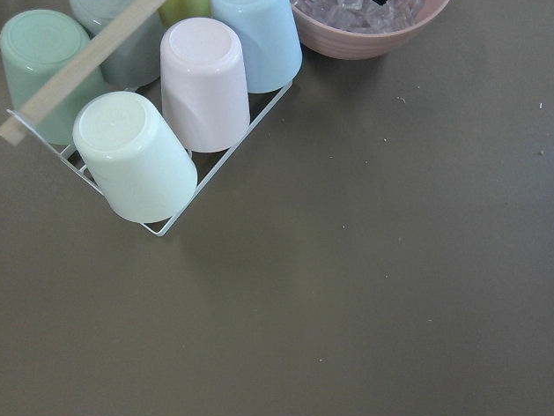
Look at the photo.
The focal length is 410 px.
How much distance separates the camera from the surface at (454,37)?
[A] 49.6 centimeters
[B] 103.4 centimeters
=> [A] 49.6 centimeters
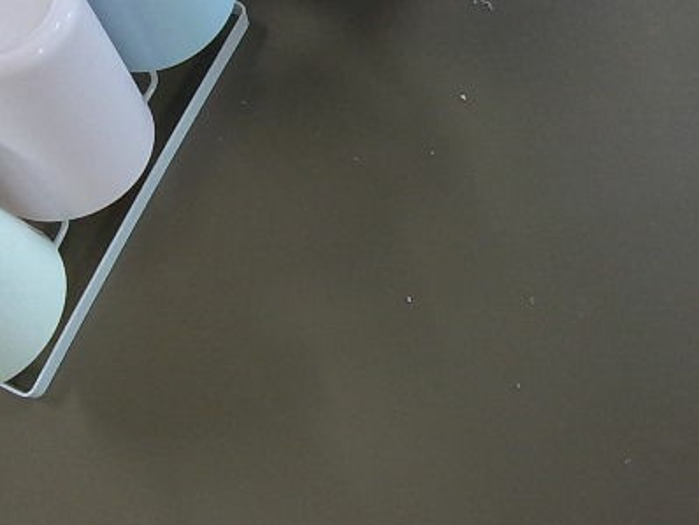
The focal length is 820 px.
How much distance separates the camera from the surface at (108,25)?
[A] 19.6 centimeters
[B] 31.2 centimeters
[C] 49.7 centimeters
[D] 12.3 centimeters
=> [B] 31.2 centimeters
